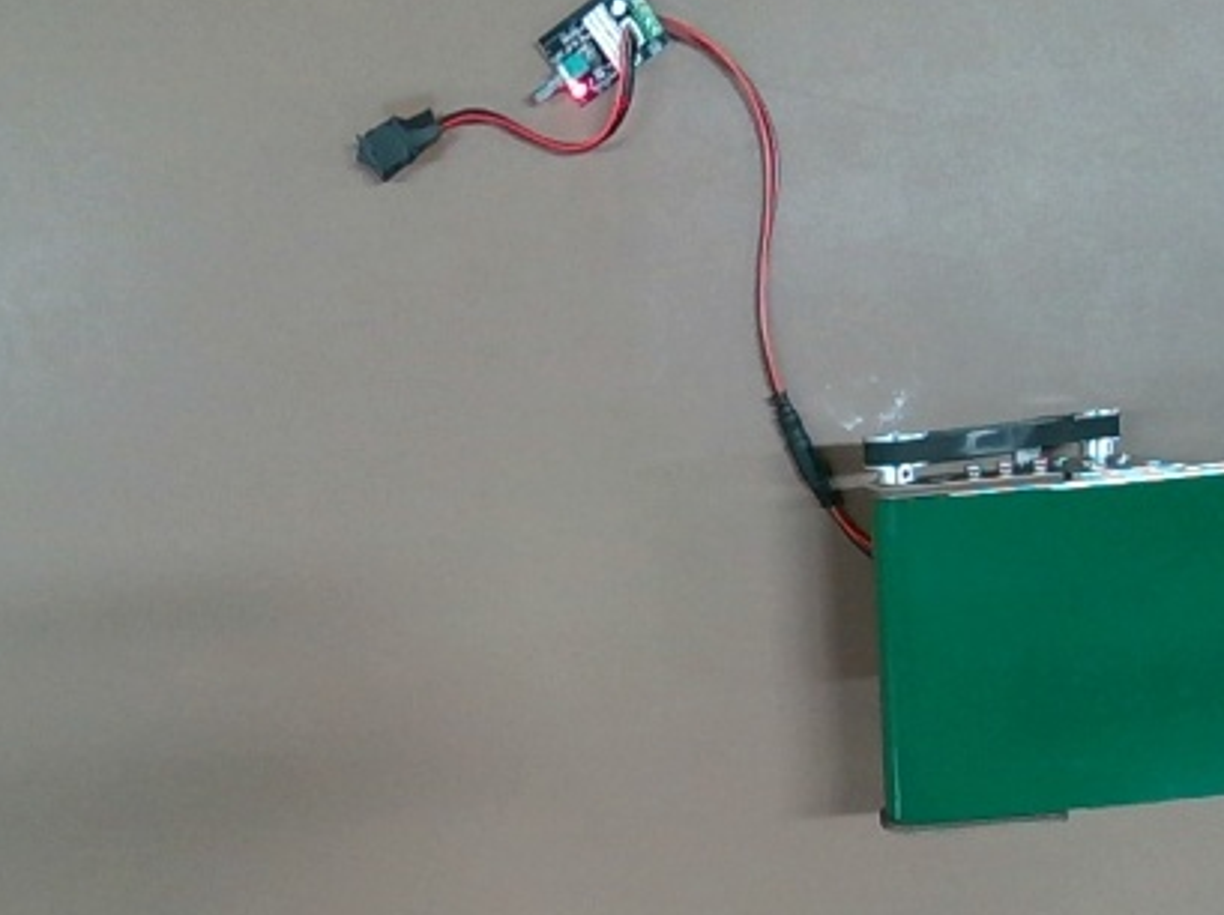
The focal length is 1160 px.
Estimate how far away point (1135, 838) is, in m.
0.60
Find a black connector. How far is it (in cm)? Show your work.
Position in the image: (393, 145)
Edge pixels: (367, 163), (435, 114)
Apparent size = √((435 - 367)² + (163 - 114)²) = 84 px
True size ≈ 3.8 cm
Distance from the camera = focal length · true size / apparent size = 1160 · 3.8 / 84 = 52.5 cm
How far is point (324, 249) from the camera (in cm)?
54.1
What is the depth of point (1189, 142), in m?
0.53
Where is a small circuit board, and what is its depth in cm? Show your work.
Position in the image: (579, 49)
Edge pixels: (532, 93), (651, 6)
Apparent size = √((651 - 532)² + (93 - 6)²) = 147 px
True size ≈ 6.4 cm
Distance from the camera = focal length · true size / apparent size = 1160 · 6.4 / 147 = 50.5 cm
